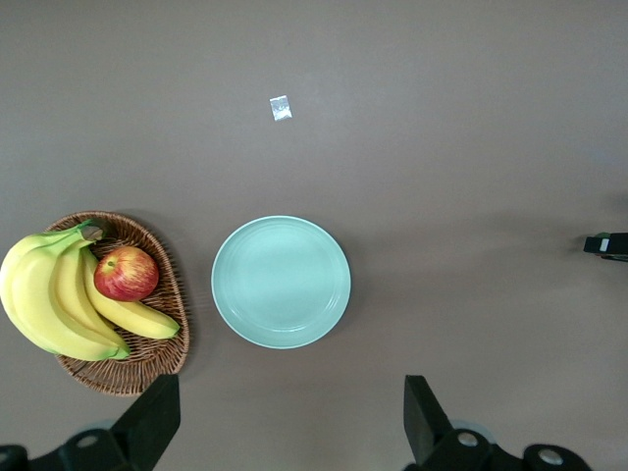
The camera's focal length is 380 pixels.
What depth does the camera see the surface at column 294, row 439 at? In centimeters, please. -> Roughly 61.9 cm from the viewpoint.
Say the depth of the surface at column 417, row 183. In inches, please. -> The depth is 21.2 in.
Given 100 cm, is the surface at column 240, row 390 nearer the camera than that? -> yes
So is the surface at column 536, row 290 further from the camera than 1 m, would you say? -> no
